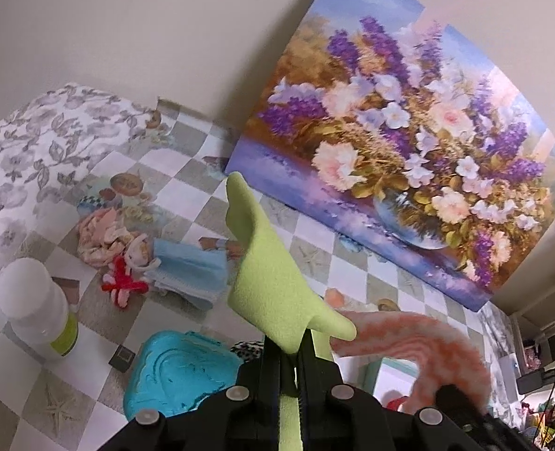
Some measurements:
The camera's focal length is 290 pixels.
**Question:** I need to know which of the teal box @ (177,375) and the flower painting @ (402,152) is farther from the camera.
**Answer:** the flower painting

**Question:** the pink cloth @ (100,237) or the point at (473,65) nearer to camera
**Answer:** the pink cloth @ (100,237)

**Question:** How far from the pink cloth @ (100,237) is the point at (93,211)?
**Answer:** 72 mm

**Question:** I'm trying to figure out if the point at (417,101) or the blue doll dress @ (187,270) is closer to the camera. Which?
**Answer:** the blue doll dress @ (187,270)

**Question:** the depth at the point at (362,400)?
**Answer:** 66 mm

**Question:** Range to the point at (336,244)?
**Answer:** 451 mm

